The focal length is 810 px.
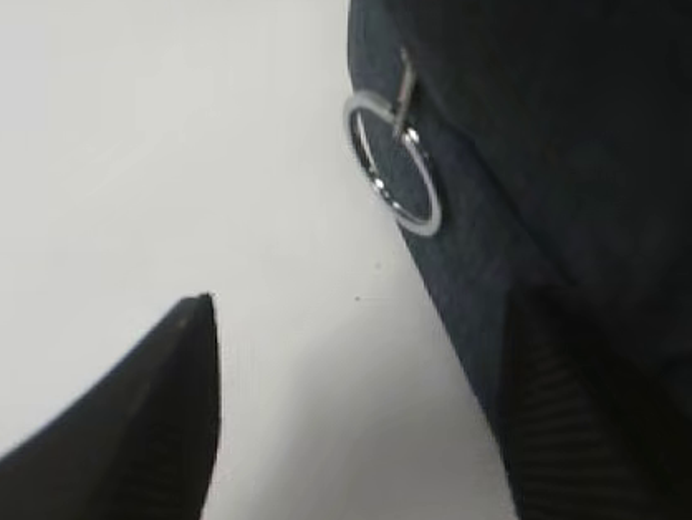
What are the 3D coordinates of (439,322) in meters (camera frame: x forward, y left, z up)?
(0.189, -0.022, -0.014)

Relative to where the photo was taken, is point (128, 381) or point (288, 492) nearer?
point (128, 381)

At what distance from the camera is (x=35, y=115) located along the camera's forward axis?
221 mm

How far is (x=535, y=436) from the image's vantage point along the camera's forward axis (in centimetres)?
10.6

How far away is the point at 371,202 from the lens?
0.669 ft

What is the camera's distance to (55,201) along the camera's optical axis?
210mm

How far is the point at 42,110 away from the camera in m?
0.222

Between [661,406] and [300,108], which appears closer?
[661,406]

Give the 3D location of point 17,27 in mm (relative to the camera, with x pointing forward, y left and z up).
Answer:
(234, 95, 68)

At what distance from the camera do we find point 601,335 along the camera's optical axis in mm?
104

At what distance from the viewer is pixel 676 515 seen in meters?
0.069

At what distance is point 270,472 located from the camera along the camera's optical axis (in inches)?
7.29

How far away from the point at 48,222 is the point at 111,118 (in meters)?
0.033

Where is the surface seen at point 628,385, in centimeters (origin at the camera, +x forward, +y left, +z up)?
(9.2, -3.1, -1.4)

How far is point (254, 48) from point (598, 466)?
0.172 m

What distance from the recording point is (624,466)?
0.077 meters

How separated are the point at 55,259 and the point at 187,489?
0.116 m

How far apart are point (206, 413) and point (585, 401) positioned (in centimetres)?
5.0

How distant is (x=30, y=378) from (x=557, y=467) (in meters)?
0.137

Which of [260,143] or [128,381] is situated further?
[260,143]

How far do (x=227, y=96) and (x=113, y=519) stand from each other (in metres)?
0.161
